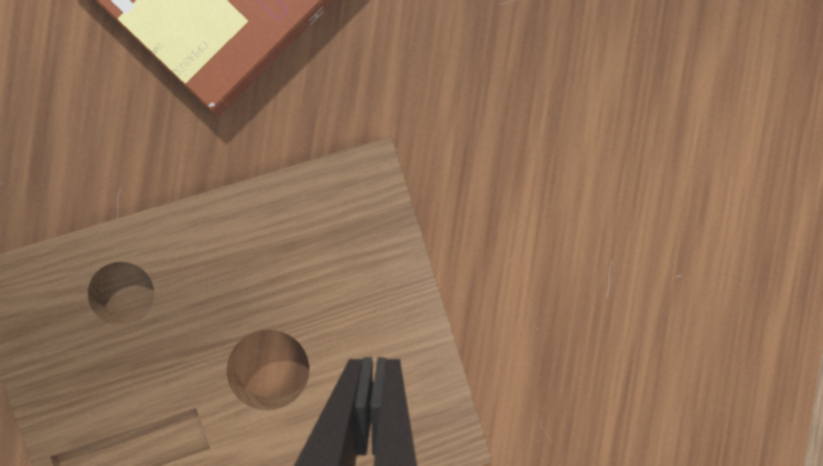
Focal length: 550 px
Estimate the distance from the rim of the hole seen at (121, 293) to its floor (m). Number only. 0.009
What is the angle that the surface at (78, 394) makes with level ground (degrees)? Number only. 0
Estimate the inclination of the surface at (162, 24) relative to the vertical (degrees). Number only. 90
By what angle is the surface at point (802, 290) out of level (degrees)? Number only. 0
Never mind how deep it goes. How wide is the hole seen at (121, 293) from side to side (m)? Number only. 0.023
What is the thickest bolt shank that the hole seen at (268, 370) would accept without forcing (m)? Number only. 0.031
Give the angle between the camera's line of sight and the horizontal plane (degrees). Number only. 84
